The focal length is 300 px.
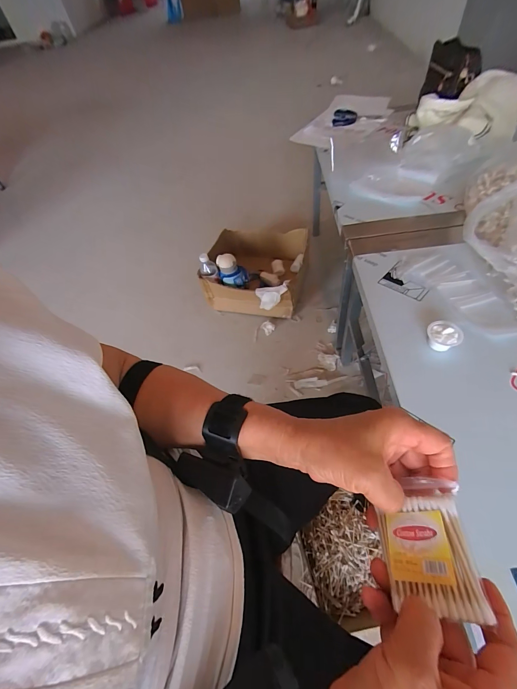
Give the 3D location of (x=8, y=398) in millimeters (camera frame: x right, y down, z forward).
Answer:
(-127, 28, 155)

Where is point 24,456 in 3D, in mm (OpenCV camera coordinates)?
(-114, 55, 146)

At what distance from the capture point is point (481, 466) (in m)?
0.412

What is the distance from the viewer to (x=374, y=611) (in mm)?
192

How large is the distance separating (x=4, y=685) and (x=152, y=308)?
5.535 feet

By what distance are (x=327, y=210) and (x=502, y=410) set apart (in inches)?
45.49

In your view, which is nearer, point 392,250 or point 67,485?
point 67,485

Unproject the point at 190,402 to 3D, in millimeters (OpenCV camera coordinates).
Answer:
(-62, 55, 278)

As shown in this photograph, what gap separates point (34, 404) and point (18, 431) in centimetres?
1.6

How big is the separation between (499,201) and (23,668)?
0.816m

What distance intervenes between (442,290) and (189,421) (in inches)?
22.07

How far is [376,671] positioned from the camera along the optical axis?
14.5cm

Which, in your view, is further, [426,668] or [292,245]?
[292,245]

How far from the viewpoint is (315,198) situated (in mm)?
1353

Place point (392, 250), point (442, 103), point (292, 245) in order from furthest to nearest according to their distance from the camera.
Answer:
point (292, 245) → point (442, 103) → point (392, 250)

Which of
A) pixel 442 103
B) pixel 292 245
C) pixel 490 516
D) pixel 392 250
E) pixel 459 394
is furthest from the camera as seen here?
pixel 292 245

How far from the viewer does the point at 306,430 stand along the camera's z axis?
0.232 m

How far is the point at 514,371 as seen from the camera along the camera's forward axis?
479 millimetres

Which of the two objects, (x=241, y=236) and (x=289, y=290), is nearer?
(x=289, y=290)

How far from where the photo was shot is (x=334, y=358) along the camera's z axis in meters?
1.060

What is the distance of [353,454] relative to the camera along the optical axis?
8.22 inches

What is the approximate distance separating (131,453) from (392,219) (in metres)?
0.814

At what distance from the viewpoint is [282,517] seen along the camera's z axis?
345 mm
